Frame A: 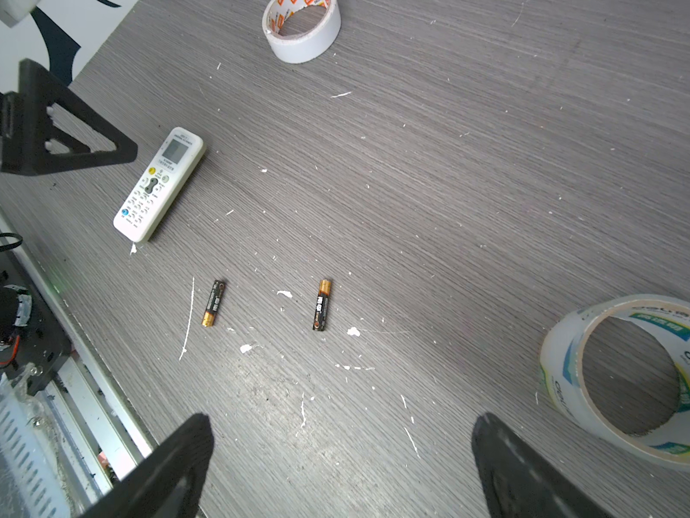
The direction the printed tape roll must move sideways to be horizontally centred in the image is left.
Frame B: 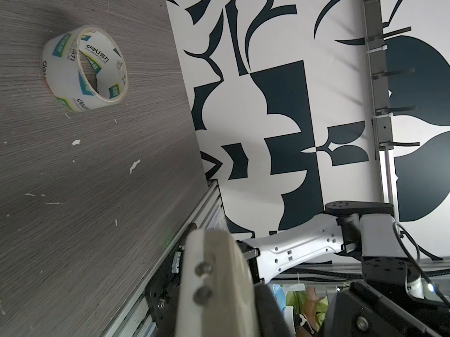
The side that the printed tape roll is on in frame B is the left.
